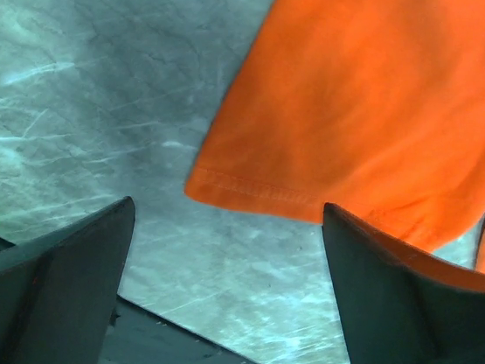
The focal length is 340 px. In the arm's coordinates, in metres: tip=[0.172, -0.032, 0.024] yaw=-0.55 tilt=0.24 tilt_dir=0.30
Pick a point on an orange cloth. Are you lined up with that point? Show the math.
Orange cloth: pixel (373, 103)
Spot straight below the gripper: (222, 179)
Offset right in the picture ≈ 0.065 m
Offset up in the picture ≈ 0.037 m
Picture right, in the arm's axes = (cos(yaw), sin(yaw)) = (cos(-0.55), sin(-0.55)) = (0.853, -0.523)
Picture up, in the arm's axes = (-sin(yaw), cos(yaw)) = (0.523, 0.853)
Move = offset right × picture right + offset up × picture up = 0.065 × (0.853, -0.523) + 0.037 × (0.523, 0.853) = (0.075, -0.002) m
New position = tip + move = (0.172, -0.032) + (0.075, -0.002) = (0.247, -0.034) m
Distance to move = √(0.075² + (-0.002)²) = 0.075 m
Lined up (within 0.02 m)? 0.075 ≥ 0.02, so no
